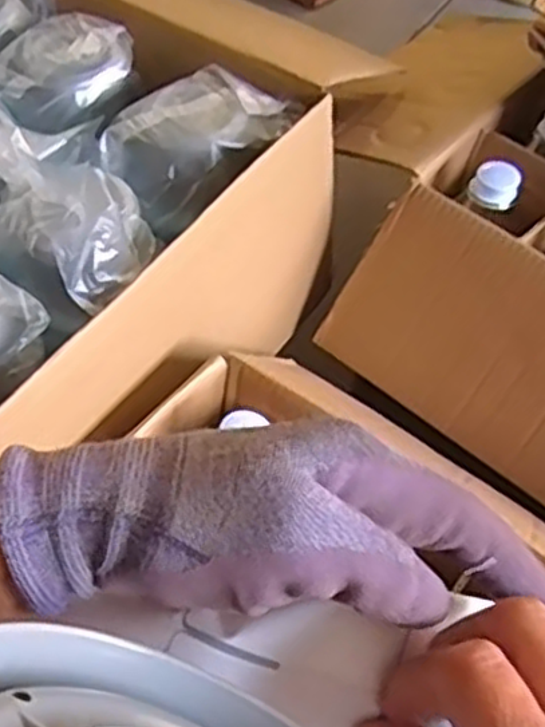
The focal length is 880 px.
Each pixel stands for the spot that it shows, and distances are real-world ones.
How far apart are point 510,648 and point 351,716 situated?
0.059m

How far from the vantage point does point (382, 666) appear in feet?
0.911

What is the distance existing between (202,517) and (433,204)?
0.612m

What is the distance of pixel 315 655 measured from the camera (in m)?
0.274

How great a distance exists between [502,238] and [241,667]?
1.933 feet

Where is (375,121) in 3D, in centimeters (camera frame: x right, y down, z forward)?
(10.3, -24.4, 90.4)

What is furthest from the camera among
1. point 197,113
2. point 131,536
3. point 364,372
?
point 364,372

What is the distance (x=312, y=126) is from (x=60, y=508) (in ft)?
1.911

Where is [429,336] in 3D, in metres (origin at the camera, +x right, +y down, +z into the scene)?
(0.143, -0.024, 0.820)

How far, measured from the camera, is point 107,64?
78.2cm

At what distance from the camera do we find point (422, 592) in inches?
9.88

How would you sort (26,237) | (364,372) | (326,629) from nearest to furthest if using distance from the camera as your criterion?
(326,629)
(26,237)
(364,372)

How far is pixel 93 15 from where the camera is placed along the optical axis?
825 mm

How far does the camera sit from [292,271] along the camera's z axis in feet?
2.664

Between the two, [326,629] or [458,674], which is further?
[326,629]

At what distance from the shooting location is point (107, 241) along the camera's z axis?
0.597m

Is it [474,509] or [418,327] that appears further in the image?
[418,327]

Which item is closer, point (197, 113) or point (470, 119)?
point (197, 113)

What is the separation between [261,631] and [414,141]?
67.6 centimetres

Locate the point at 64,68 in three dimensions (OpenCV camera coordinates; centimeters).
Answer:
(-18.1, -25.7, 76.1)

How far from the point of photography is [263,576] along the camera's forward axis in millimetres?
233

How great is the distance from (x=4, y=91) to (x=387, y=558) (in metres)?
0.637

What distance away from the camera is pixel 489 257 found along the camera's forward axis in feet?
2.589
